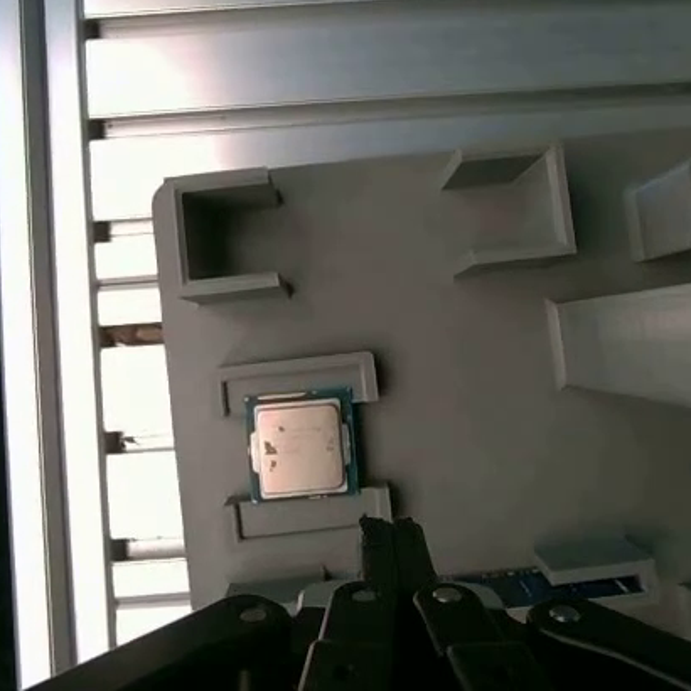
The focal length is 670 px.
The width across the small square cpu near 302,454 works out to 35 millimetres.
